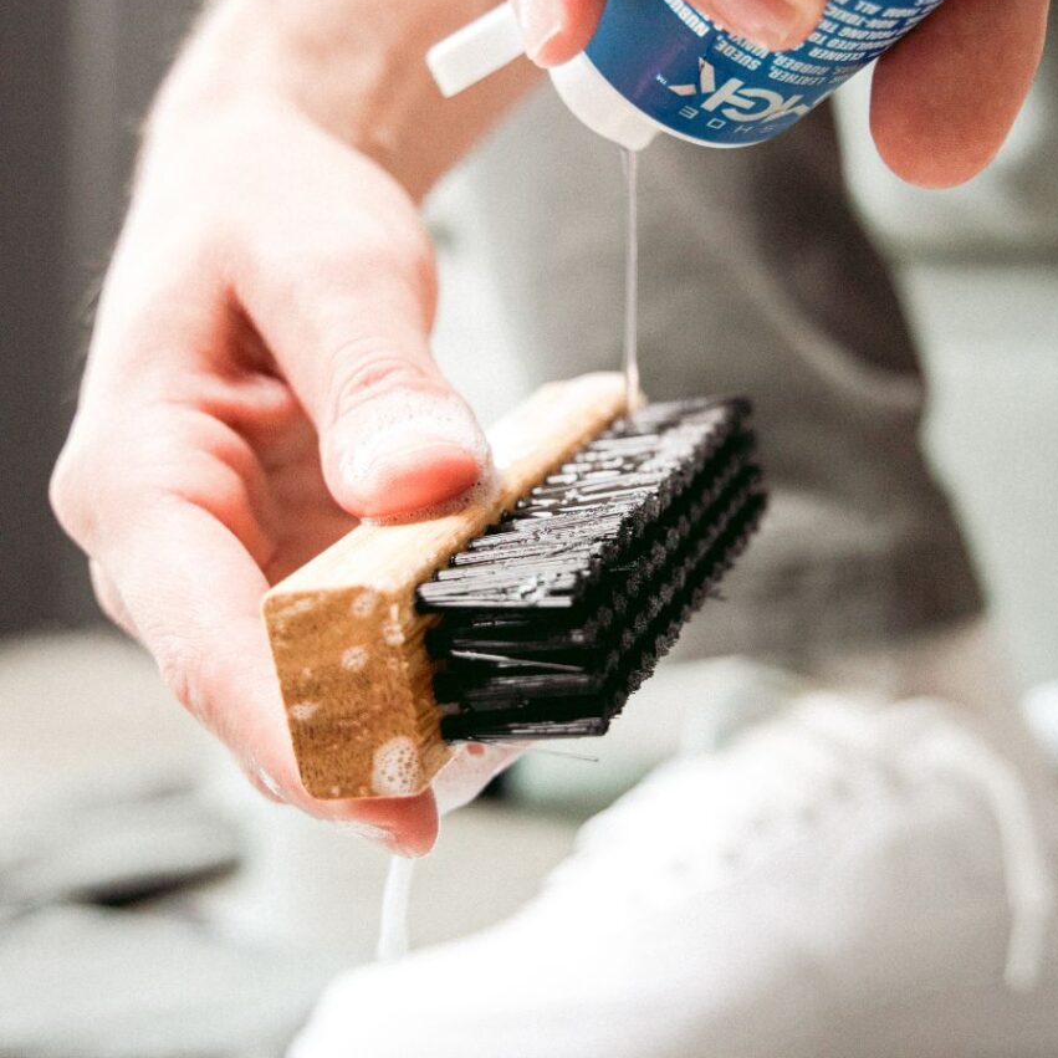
- How far does the camera sit from the wooden brush handle at (377, 614)?
- 14.0 inches
- Checking: how far is the cleaning brush at (516, 587) from my camera right now?
- 14.1 inches
- Calculate the distance from the cleaning brush at (516, 587) to the white flip-top cap at (568, 78).
- 3.9 inches
- In this picture, how far from the camera is point (417, 440)?
- 15.5 inches
- What depth does the camera see the white flip-top cap at (568, 78) at?
- 15.6 inches
